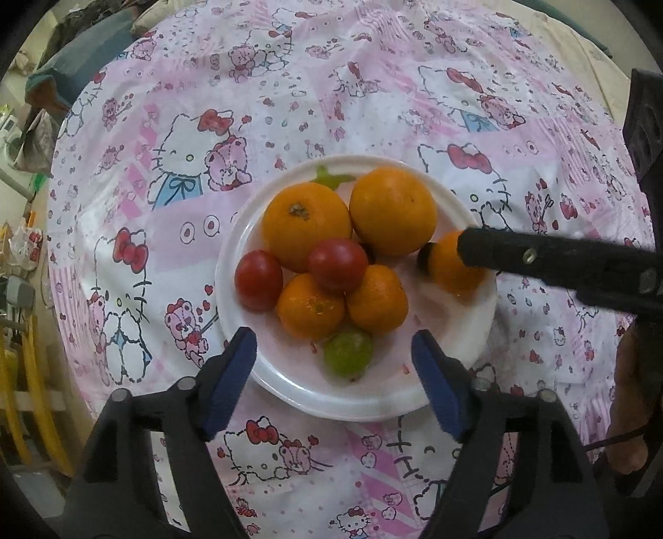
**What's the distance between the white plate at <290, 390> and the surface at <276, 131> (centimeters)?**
21.8

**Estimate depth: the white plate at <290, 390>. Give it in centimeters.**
13.6

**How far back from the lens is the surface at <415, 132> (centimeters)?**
21.9

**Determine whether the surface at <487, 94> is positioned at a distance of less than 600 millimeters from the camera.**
Yes.

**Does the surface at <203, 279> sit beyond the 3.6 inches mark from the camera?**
Yes.

